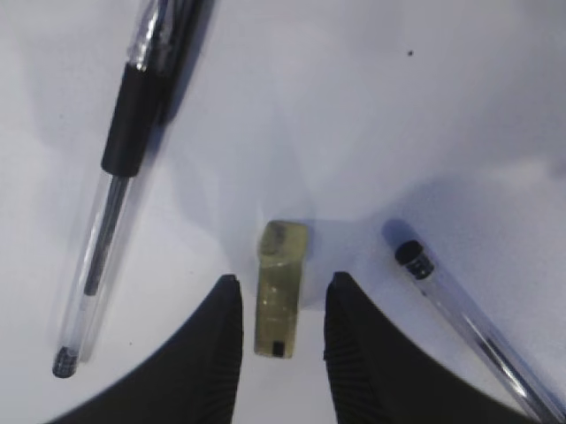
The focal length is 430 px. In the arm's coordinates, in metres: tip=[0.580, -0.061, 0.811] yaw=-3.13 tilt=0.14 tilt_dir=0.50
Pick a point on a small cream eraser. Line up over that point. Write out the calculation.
Small cream eraser: pixel (281, 291)
Where the gripper would land: (280, 286)
Error right in the picture ≈ 0.001 m
Error up in the picture ≈ 0.003 m
Picture right, in the arm's axes = (cos(yaw), sin(yaw)) = (cos(-3.13), sin(-3.13)) = (-1.000, -0.012)
Picture up, in the arm's axes = (-sin(yaw), cos(yaw)) = (0.012, -1.000)
Move = error right × picture right + error up × picture up = 0.001 × (-1.000, -0.012) + 0.003 × (0.012, -1.000) = (-0.001, -0.003) m
Goal = tip + move = (0.580, -0.061) + (-0.001, -0.003) = (0.579, -0.064) m
Distance to move = √((-0.001)² + (-0.003)²) = 0.003 m
Lined up to begin with (within 0.02 m)? 0.003 < 0.02, so yes
